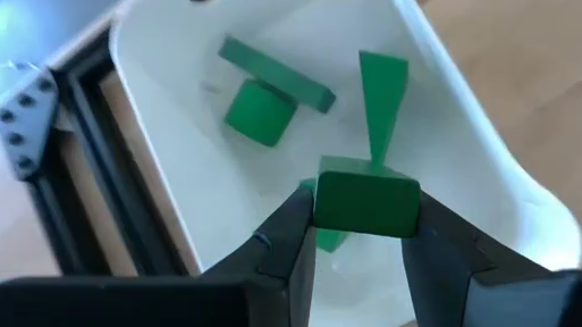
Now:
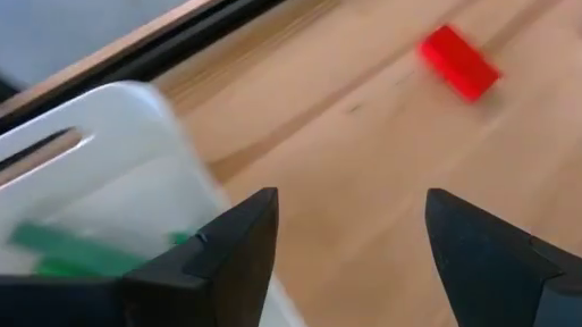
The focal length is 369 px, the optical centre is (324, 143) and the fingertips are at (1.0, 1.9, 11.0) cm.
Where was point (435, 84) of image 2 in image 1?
out of view
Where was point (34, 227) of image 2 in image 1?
[239, 46]
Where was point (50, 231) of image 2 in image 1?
[253, 49]
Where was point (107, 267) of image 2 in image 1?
[299, 92]
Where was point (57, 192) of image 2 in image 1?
[258, 12]
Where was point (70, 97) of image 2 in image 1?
out of view
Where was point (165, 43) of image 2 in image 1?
out of view
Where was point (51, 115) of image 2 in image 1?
out of view
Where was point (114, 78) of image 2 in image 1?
out of view
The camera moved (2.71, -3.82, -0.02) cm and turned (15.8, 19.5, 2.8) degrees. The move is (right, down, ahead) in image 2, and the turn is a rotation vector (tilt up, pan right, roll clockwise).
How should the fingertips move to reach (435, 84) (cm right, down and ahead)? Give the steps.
Match in image 1: out of view, so can't triangulate
Estimated depth ≈ 28.1 cm
Right of the camera = (x - centre x) × depth / focal length = (435 - 324) × 28.1 / 369 = 8.5 cm
Down from the camera = (y - centre y) × depth / focal length = (84 - 143) × 28.1 / 369 = -4.5 cm
Offset = (right, down, depth) - fingertips = (8.5, -4.5, 28.1) - (1.0, 1.9, 11.0) = (7.5, -6.4, 17.1) cm
Between the fingers? no
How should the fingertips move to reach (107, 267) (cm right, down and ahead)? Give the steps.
Match in image 1: (299, 92)
Lens distortion: small
Without the rotation = (299, 92) rotated by (-15.8, -19.5, -2.8) degrees = (164, 200)
Shift in y = 200 - 267 = -67 px
Pixels from centre = 200 - 143 = 57 px
Depth = (focal length × move down - pixels from centre × move ahead) / shift = (369 × (-3.82) - 57 × (-0.02)) / (-67) = (-1409.58 - (-1.14)) / (-67) = -1408.44 / (-67) = 21.0 cm
Right of the camera ≈ -12.5 cm
Down from the camera ≈ 7.2 cm
Offset = (right, down, depth) - fingertips = (-12.5, 7.2, 21.0) - (1.0, 1.9, 11.0) = (-13.5, 5.3, 10.0) cm
Between the fingers? no
